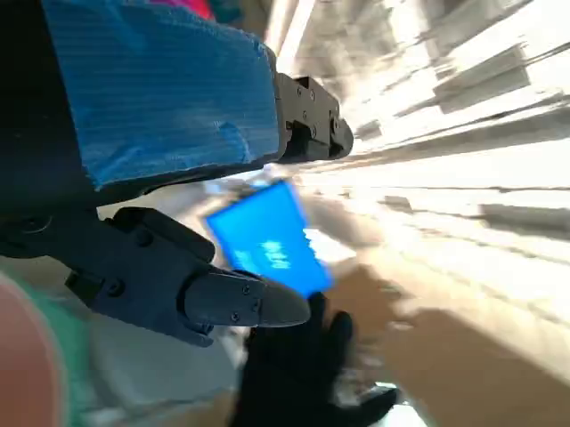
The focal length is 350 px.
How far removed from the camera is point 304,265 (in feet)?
5.307

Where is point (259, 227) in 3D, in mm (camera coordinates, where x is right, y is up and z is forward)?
(-103, -49, 1489)

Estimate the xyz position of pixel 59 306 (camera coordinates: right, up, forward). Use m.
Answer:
(-0.346, -0.140, 0.534)

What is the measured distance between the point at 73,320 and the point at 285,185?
3.572 feet

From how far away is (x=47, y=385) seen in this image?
0.302m

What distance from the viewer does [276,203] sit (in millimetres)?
1520

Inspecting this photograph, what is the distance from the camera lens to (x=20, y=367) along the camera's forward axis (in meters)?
0.298

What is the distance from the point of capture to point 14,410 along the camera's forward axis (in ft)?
0.937

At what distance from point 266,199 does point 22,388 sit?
1.232 metres

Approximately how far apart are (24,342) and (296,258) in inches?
52.00

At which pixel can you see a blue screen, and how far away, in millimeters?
(266, 240), 1510 millimeters

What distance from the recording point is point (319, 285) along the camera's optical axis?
167.6 centimetres

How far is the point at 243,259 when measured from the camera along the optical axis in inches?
57.60

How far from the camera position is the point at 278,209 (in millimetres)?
1526

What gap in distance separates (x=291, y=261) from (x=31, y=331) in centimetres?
130.5
